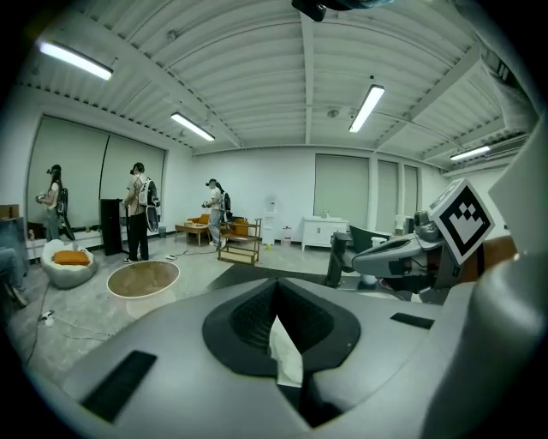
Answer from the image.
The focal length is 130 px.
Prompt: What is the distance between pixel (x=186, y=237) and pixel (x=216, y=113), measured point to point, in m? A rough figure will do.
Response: Looks like 3.3 m.

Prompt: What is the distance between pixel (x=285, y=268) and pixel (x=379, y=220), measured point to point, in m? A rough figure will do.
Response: Looks like 3.1 m.

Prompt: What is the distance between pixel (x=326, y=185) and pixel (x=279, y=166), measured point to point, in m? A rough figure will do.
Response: Looks like 1.4 m.

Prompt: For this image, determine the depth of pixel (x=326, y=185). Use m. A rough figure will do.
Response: About 3.4 m from the camera.

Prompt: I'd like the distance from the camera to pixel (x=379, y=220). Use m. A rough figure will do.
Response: Close to 3.1 m.

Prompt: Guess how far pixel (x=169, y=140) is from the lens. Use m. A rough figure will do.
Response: The camera is 2.9 m from pixel (x=169, y=140).

